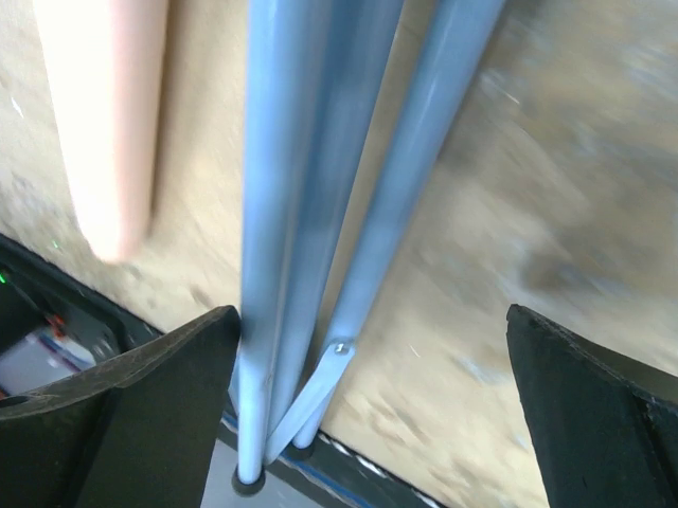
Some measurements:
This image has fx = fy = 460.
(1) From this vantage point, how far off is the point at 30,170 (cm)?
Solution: From the viewpoint of this photo, the point at 30,170 is 27.4cm away.
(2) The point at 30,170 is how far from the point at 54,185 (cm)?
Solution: The Euclidean distance from the point at 54,185 to the point at 30,170 measures 1.8cm.
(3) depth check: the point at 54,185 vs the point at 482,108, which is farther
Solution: Comparing how far the point at 54,185 and the point at 482,108 are from the camera, the farther is the point at 54,185.
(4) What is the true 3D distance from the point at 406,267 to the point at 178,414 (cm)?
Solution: The point at 178,414 lies at a distance from the point at 406,267 of about 9.7cm.
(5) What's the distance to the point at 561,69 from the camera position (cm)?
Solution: The scene depth at the point at 561,69 is 10.7cm.
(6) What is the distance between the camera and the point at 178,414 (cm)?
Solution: The camera is separated from the point at 178,414 by 10.5cm.
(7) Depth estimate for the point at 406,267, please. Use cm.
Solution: The point at 406,267 sits 17.3cm from the camera.
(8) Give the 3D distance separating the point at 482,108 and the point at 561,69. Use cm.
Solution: The distance from the point at 482,108 to the point at 561,69 is 2.2cm.
